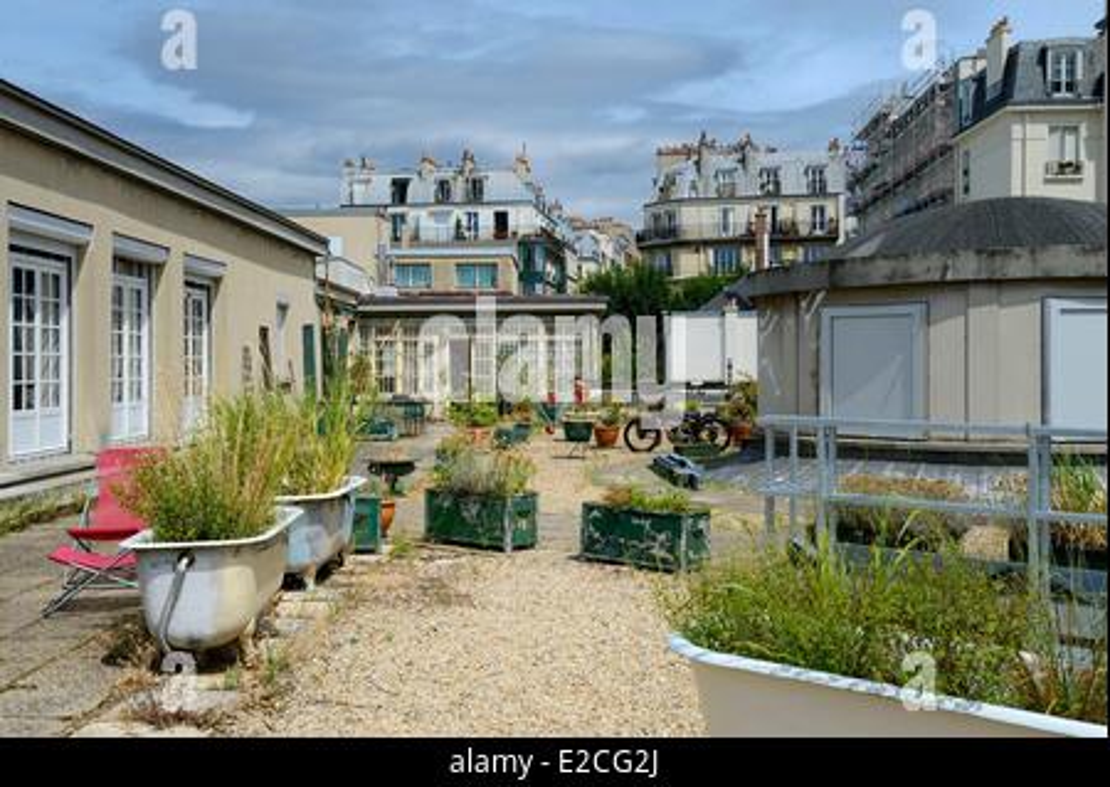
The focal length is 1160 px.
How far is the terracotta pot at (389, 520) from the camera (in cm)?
949.6
